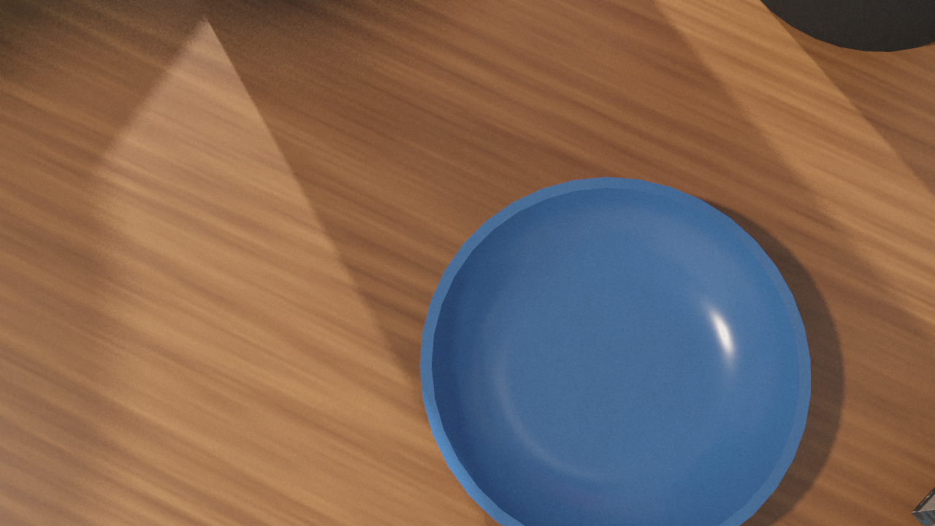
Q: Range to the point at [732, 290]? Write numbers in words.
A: Thirty-two centimetres.
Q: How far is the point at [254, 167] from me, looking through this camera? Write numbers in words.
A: Thirty-three centimetres.
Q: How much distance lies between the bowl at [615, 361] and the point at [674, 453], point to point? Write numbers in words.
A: Three centimetres.
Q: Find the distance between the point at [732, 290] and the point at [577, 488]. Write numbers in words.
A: Seven centimetres.
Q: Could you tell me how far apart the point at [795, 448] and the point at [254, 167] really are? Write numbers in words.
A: Sixteen centimetres.
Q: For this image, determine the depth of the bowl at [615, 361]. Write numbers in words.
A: Thirty-two centimetres.
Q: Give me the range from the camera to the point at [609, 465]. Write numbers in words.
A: Thirty-one centimetres.
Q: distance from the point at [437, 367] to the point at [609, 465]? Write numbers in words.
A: Five centimetres.
